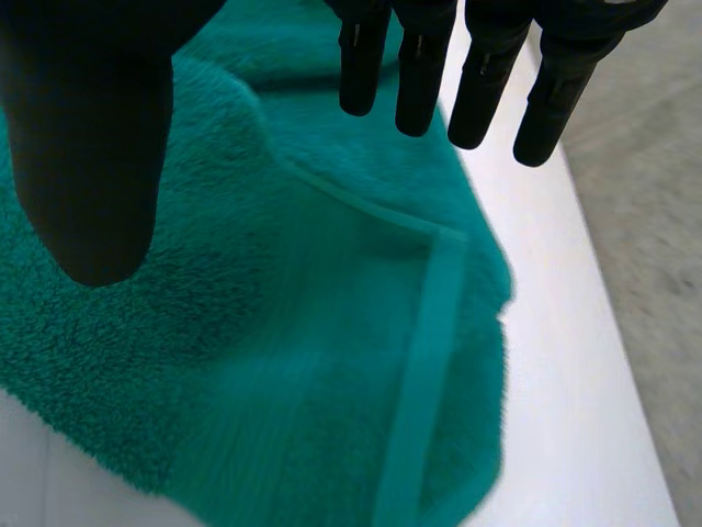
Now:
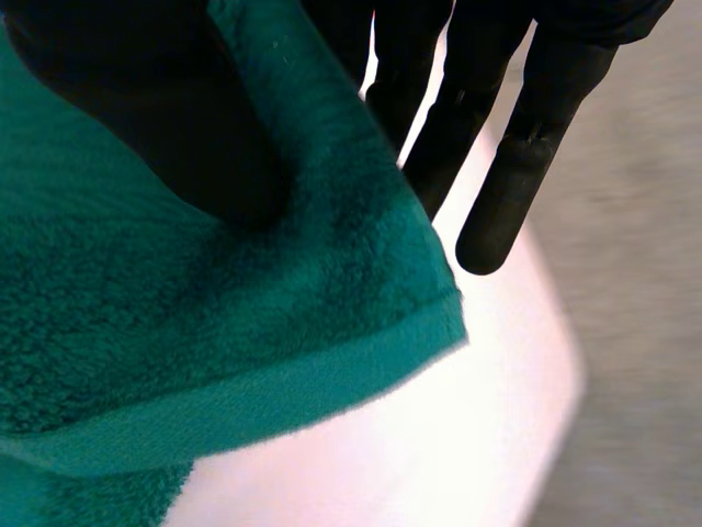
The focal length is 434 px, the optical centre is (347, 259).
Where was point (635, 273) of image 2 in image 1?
out of view
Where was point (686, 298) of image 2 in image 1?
out of view
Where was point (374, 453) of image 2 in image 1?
out of view
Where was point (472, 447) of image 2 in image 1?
out of view
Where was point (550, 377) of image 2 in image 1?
out of view
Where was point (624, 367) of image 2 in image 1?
out of view
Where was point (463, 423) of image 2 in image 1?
out of view
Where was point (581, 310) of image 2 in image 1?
out of view
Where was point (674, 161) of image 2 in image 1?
out of view
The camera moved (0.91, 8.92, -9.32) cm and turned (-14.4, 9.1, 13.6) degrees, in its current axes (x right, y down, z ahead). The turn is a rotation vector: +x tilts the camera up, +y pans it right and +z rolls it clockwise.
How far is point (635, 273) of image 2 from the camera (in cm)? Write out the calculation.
Same point in image 1: out of view, so can't triangulate
Depth ~ 56.2 cm
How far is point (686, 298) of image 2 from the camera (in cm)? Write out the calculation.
Same point in image 1: out of view, so can't triangulate
Depth ~ 53.4 cm
